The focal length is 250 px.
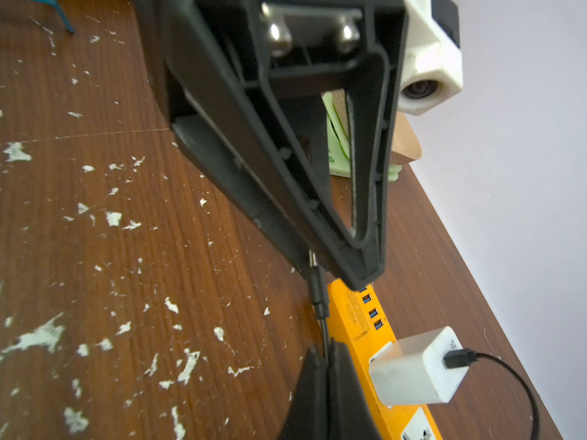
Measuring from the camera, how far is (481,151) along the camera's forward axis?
41.1cm

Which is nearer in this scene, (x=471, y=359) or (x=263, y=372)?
(x=471, y=359)

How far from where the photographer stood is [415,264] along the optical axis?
0.341 meters

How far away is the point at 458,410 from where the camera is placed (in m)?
0.244

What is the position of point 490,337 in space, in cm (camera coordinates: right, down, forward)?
(30.2, 16.7, 34.3)

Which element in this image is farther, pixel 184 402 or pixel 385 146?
pixel 184 402

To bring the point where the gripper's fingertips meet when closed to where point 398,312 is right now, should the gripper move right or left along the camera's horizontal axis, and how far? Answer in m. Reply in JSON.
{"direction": "right", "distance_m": 0.113}

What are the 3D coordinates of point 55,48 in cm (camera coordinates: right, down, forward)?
(-19.9, -13.5, 23.5)

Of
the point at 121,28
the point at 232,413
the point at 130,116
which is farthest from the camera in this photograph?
the point at 121,28

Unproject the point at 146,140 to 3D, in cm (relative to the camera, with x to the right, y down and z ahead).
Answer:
(-12.6, -6.5, 23.0)

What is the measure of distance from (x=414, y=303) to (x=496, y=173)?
28.3 cm

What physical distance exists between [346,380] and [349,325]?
128 millimetres

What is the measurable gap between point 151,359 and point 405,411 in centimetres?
17.8

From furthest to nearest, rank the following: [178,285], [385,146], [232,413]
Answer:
[178,285] → [232,413] → [385,146]

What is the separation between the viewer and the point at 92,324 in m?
0.151

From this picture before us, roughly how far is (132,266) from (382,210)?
0.547 feet

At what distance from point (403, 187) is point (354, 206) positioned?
404mm

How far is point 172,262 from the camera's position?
0.615 feet

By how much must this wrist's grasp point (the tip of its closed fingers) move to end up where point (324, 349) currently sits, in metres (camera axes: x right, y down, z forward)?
(0.000, -0.007, -0.004)

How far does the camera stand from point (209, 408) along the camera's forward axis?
154 mm

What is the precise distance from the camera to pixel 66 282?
156 millimetres

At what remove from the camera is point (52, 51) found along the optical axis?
0.232 metres

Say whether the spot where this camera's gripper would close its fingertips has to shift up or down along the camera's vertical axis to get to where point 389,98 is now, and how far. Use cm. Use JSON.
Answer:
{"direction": "up", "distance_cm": 9.0}

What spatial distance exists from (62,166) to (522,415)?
544mm

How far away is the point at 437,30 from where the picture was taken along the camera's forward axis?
4.36 inches

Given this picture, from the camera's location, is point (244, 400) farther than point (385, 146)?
Yes

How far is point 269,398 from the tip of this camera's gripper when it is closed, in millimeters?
102
